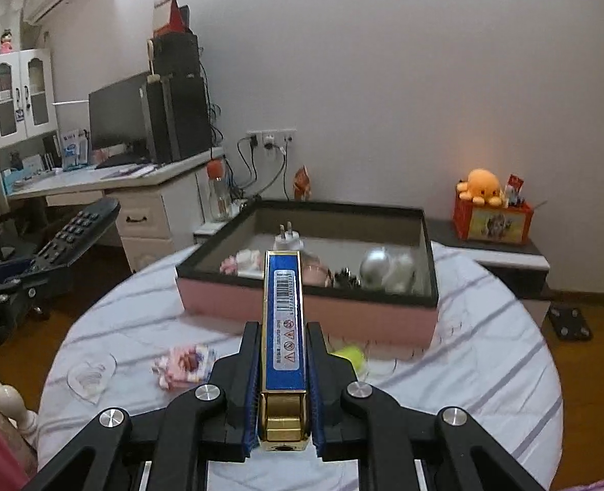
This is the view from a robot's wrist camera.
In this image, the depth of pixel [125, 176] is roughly 1.103 metres.
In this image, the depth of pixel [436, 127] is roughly 1.203 metres.
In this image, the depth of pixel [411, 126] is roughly 1.230 metres.
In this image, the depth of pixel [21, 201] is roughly 1.521 metres.
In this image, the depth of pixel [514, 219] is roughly 1.061 metres.
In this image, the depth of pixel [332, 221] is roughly 0.502 metres.
